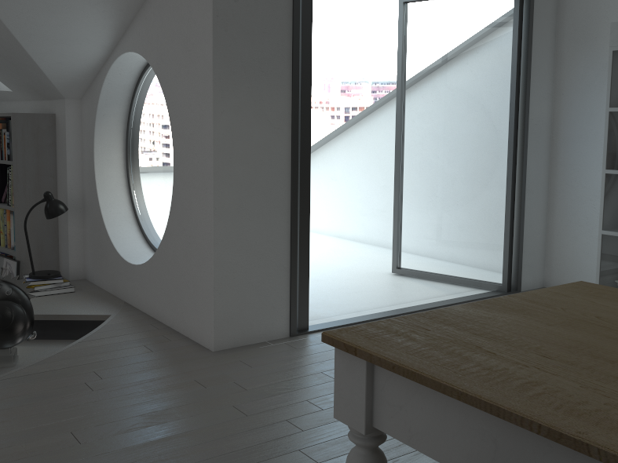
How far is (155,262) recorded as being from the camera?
4.54 metres

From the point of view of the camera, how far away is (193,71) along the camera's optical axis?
3909 millimetres

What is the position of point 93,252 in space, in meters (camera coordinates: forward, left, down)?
(5.56, 1.73, 0.17)

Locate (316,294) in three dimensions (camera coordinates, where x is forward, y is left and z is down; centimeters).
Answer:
(534, -6, 48)

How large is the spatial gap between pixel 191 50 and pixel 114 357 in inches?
69.6

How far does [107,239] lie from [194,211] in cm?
152

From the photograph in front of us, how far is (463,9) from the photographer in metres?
35.8

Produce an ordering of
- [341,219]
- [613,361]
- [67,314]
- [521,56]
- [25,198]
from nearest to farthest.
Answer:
[613,361] < [67,314] < [521,56] < [25,198] < [341,219]

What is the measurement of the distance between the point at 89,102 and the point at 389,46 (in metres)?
14.9

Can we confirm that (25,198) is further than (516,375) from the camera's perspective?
Yes

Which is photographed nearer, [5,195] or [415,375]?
[415,375]

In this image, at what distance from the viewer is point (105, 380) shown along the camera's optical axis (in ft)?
11.4

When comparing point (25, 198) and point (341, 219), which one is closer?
point (25, 198)

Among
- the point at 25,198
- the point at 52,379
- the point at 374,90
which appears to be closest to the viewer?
the point at 52,379

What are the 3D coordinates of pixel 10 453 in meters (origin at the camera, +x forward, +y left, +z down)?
(2.71, 1.15, 0.86)

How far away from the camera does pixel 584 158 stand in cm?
531

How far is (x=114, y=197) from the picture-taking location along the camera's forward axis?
5.45 meters

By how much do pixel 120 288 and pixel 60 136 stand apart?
1.46 meters

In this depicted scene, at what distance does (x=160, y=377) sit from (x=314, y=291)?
2.07 meters

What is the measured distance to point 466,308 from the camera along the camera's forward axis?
1845 millimetres

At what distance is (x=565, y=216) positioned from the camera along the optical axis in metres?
5.49

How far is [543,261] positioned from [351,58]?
14.7 metres

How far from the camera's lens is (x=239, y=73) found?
3.83m
